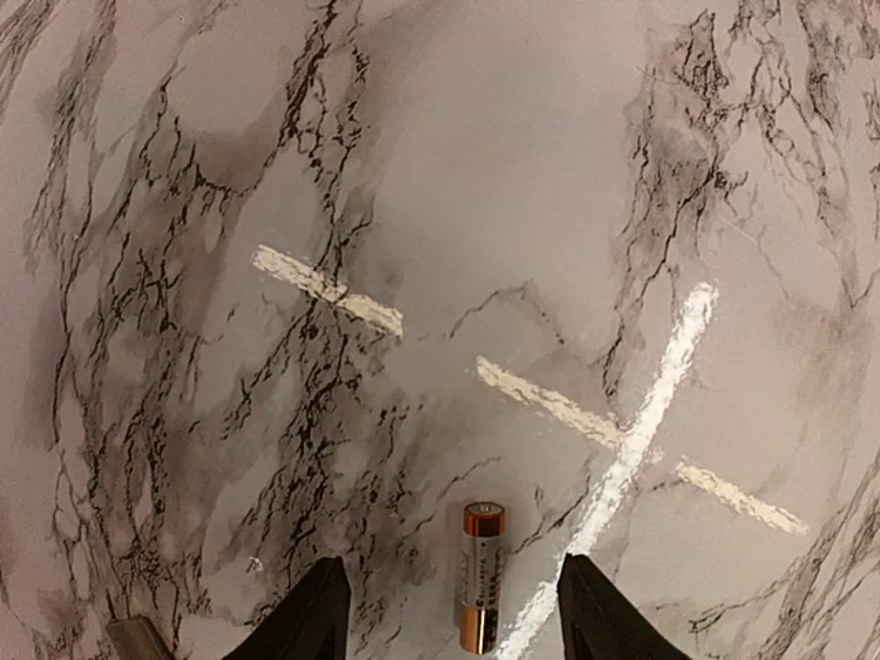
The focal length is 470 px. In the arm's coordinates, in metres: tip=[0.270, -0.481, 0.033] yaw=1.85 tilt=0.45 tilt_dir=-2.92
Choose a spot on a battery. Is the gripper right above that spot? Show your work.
Battery: pixel (484, 516)
Where the gripper would land: (451, 544)
Offset right in the picture ≈ 0.008 m
Offset up in the picture ≈ 0.011 m
Picture right, in the arm's axes = (cos(yaw), sin(yaw)) = (cos(1.85), sin(1.85)) = (-0.276, 0.961)
Picture up, in the arm's axes = (-sin(yaw), cos(yaw)) = (-0.961, -0.276)
Move = offset right · picture right + offset up · picture up = 0.008 · (-0.276, 0.961) + 0.011 · (-0.961, -0.276) = (-0.013, 0.005) m
Goal = tip + move = (0.270, -0.481) + (-0.013, 0.005) = (0.257, -0.476) m
Distance to move = √((-0.013)² + 0.005²) = 0.014 m
Lined up (within 0.02 m)? 0.014 < 0.02, so yes
